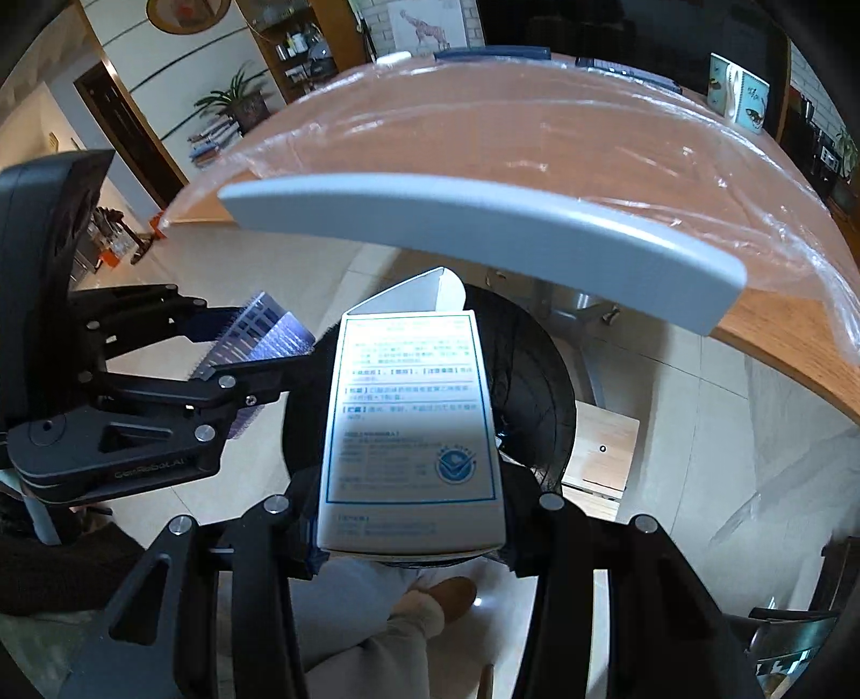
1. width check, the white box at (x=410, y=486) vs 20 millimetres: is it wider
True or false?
True.
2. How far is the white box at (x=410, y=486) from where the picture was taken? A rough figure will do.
0.08 metres.
